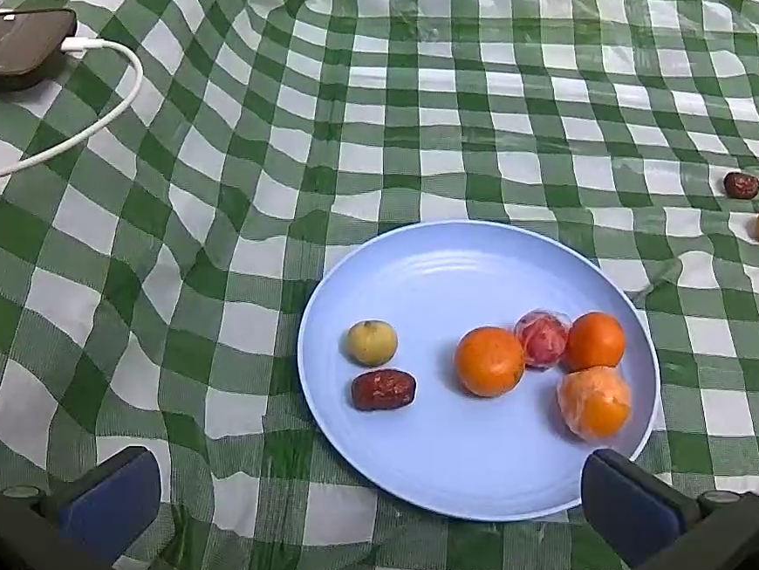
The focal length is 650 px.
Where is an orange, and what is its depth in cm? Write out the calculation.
Location: (488, 361)
Endpoints: (454, 361), (524, 361)
Span in the image = 524 - 454 = 70 px
Real span ≈ 3.7 cm
Distance = focal length × real span / span in the image = 650 × 3.7 / 70 = 34.4 cm
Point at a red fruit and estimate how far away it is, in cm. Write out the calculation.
Location: (542, 330)
Endpoints: (534, 310), (555, 363)
Span in the image = √((555 - 534)² + (363 - 310)²) = 57 px
Real span ≈ 3.2 cm
Distance = focal length × real span / span in the image = 650 × 3.2 / 57 = 36.5 cm
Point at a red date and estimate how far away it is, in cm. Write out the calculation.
Location: (386, 389)
Endpoints: (351, 390), (415, 390)
Span in the image = 415 - 351 = 64 px
Real span ≈ 3.3 cm
Distance = focal length × real span / span in the image = 650 × 3.3 / 64 = 33.5 cm
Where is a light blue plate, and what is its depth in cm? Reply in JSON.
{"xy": [454, 452], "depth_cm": 32.6}
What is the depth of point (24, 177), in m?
0.27
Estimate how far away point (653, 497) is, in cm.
10.5
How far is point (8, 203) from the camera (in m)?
0.26
